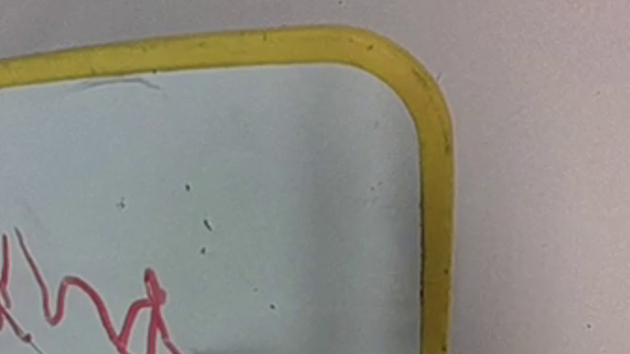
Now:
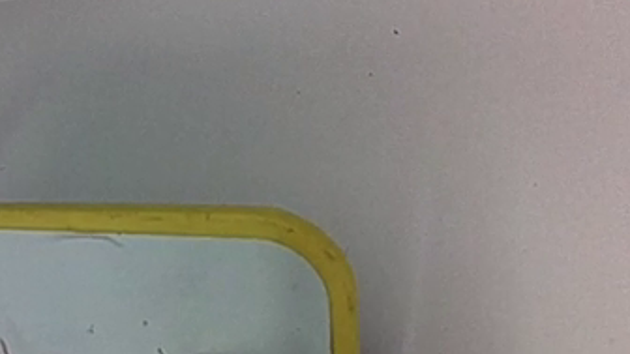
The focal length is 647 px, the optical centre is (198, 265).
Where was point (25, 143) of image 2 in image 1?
hidden
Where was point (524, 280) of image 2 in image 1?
[590, 191]
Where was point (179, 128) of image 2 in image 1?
hidden
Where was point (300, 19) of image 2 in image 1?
out of view
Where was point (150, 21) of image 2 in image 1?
out of view
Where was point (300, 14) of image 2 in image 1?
out of view
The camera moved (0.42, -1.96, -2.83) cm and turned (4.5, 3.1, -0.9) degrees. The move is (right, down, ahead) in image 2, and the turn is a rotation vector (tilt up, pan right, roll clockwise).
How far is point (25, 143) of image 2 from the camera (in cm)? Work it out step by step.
Match in image 1: hidden, so can't triangulate
Depth by eye: about 52.3 cm
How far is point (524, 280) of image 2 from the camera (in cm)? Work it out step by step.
Match in image 1: (590, 191)
Lens distortion: too large to triangulate
Depth by eye: about 32.7 cm
